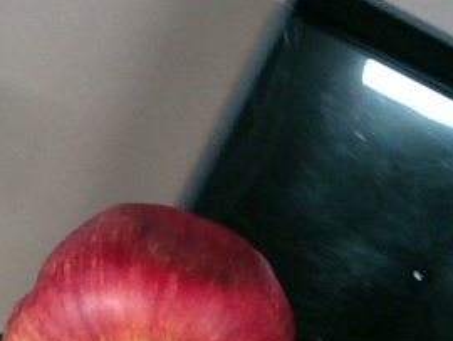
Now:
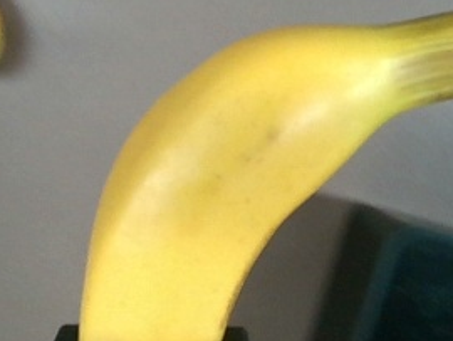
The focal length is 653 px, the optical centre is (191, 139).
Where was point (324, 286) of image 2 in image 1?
[231, 83]
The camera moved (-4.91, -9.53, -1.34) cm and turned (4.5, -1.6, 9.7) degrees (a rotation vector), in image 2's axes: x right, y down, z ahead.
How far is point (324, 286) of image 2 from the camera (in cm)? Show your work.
Match in image 1: (231, 83)
Lens distortion: small
Corrected for the turn = (231, 83) rotated by (-4.5, 1.6, -9.7) degrees = (243, 127)
Parallax in y = 127 - 286 = -159 px
Pixels from centre = 127 - 139 = -12 px
Depth = (focal length * move down - pixels from centre * move ahead) / parallax = (653 * (-9.53) - (-12) * (-1.34)) / (-159) = (-6223.09 - 16.08) / (-159) = -6239.17 / (-159) = 39.2 cm
